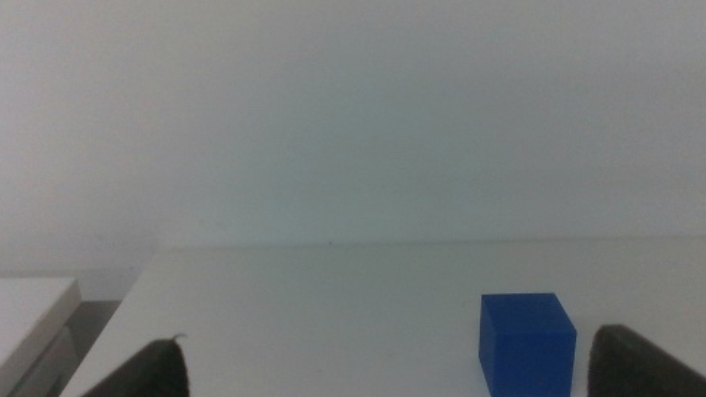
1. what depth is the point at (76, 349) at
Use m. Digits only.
0.591
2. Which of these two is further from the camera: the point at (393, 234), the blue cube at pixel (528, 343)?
point at (393, 234)
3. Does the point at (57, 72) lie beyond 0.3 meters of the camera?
yes
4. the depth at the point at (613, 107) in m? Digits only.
0.605
